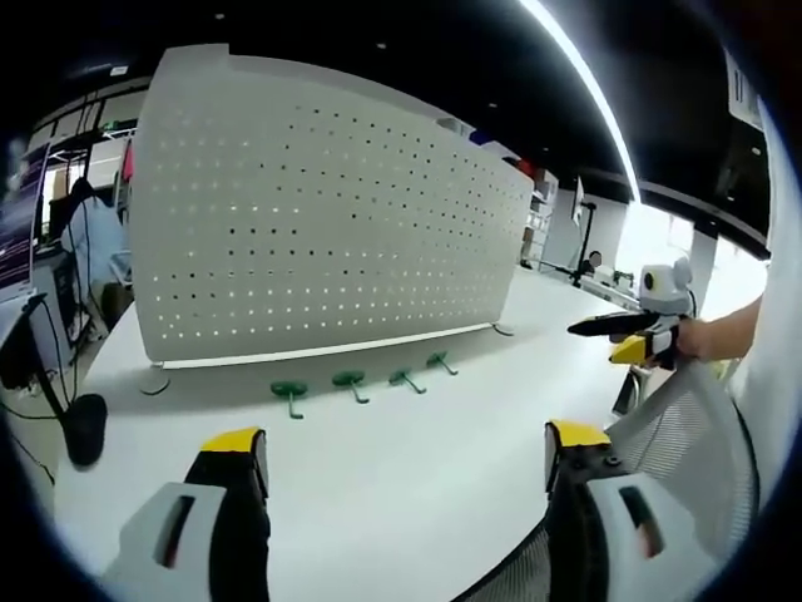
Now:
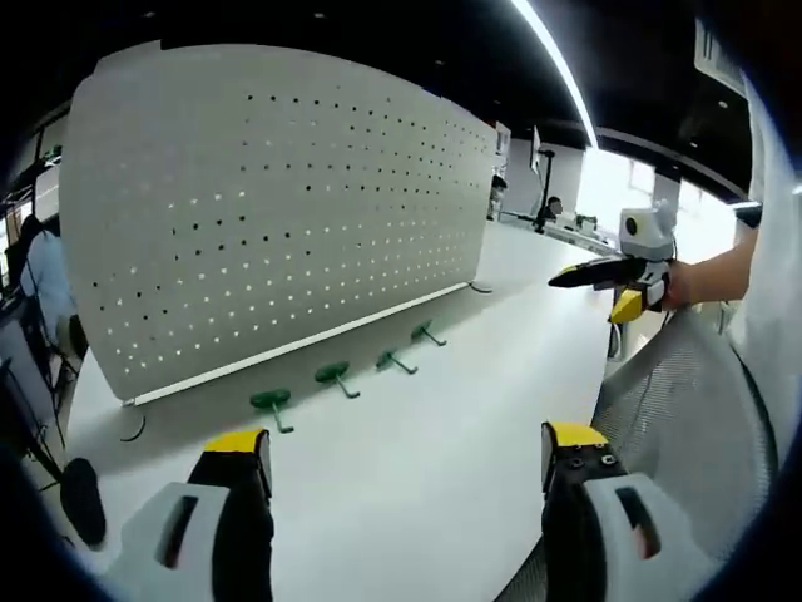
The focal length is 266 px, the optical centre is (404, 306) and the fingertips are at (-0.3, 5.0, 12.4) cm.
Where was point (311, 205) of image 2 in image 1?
[354, 230]
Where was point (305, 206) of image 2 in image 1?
[348, 230]
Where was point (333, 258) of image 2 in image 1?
[367, 281]
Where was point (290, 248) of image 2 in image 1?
[330, 265]
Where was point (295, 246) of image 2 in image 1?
[334, 264]
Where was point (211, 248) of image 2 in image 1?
[261, 251]
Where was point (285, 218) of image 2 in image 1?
[329, 238]
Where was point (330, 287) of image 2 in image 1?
[360, 306]
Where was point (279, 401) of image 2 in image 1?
[296, 393]
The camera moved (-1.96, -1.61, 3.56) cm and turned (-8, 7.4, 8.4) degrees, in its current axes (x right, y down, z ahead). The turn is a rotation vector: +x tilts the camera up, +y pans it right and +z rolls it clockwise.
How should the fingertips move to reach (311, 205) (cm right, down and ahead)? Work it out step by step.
Same point in image 1: (354, 230)
Lens distortion: too large to triangulate
Estimated depth ≈ 27.5 cm
Right of the camera ≈ -10.6 cm
Down from the camera ≈ -11.6 cm
Offset = (right, down, depth) − fingertips = (-10.6, -11.6, 27.5) − (-0.3, 5.0, 12.4) = (-10.3, -16.6, 15.1) cm
Would the fingertips close on that exact spot? no
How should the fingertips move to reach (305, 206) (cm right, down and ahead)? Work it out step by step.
Same point in image 1: (348, 230)
Lens distortion: too large to triangulate
Estimated depth ≈ 27.0 cm
Right of the camera ≈ -11.2 cm
Down from the camera ≈ -11.3 cm
Offset = (right, down, depth) − fingertips = (-11.2, -11.3, 27.0) − (-0.3, 5.0, 12.4) = (-10.9, -16.3, 14.6) cm
Would the fingertips close on that exact spot? no
